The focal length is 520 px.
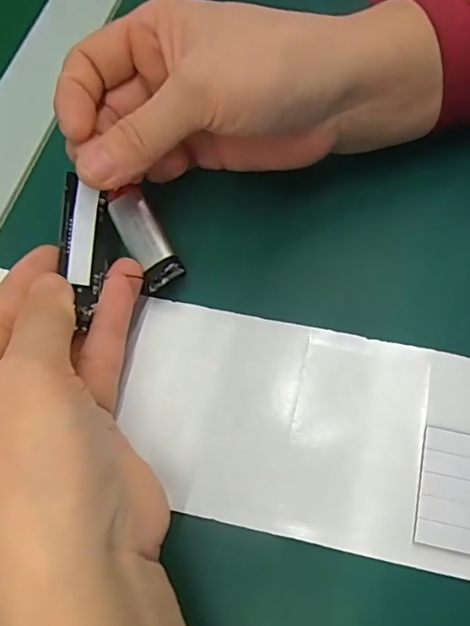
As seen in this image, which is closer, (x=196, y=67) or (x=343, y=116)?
(x=196, y=67)

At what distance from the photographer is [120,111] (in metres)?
0.223

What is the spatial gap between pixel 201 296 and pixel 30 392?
97 mm

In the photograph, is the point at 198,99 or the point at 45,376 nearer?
the point at 45,376

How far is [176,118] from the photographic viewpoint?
186mm

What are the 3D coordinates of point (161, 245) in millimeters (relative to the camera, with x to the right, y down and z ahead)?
(-30, -27, 216)

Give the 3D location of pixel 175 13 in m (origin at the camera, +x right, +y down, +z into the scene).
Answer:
(-0.022, -0.113, 0.199)

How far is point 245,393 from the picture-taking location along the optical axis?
0.669 feet

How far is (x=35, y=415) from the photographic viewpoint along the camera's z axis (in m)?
0.140

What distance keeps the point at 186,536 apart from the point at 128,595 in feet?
0.172

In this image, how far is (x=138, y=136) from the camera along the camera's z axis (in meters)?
0.191

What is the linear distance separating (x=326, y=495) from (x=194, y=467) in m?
0.050

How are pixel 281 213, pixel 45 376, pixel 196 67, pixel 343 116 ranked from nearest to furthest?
1. pixel 45 376
2. pixel 196 67
3. pixel 343 116
4. pixel 281 213

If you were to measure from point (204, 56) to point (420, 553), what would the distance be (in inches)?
7.33

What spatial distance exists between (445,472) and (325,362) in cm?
6.0

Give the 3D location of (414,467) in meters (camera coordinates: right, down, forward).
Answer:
(0.066, 0.057, 0.187)

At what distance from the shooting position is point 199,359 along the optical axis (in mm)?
211

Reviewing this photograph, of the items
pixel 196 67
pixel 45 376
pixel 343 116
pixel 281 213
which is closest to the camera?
pixel 45 376

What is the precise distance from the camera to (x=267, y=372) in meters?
0.207

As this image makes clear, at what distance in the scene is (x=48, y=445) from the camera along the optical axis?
0.449 feet

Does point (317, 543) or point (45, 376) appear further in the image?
point (317, 543)

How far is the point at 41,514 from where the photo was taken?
12.9 centimetres
